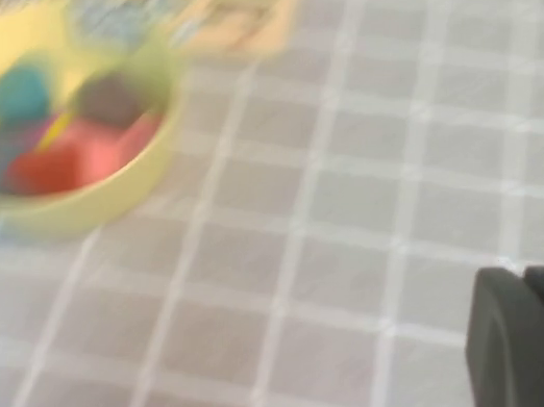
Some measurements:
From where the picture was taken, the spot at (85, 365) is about 27.0 cm away.
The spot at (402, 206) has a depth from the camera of 30.0 cm.
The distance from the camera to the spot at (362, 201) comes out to 30.2 cm.
